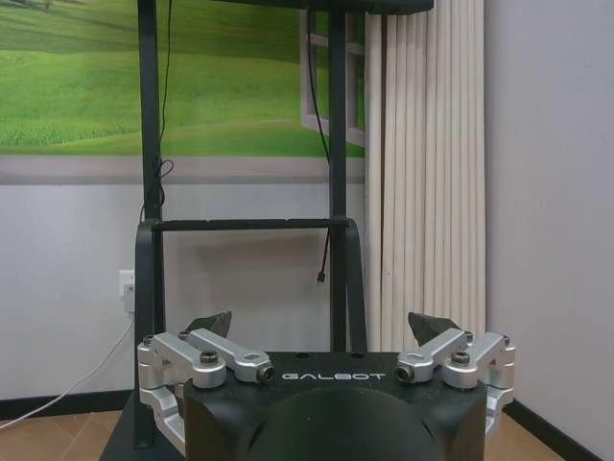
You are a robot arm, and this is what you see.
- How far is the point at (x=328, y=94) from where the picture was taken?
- 46.1 in
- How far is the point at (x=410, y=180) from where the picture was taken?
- 43.0 in
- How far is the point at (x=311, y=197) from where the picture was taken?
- 46.7 in
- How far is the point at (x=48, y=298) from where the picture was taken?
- 42.6 in
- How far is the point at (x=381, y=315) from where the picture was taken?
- 43.5 in
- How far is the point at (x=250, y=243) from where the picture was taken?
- 45.9 in
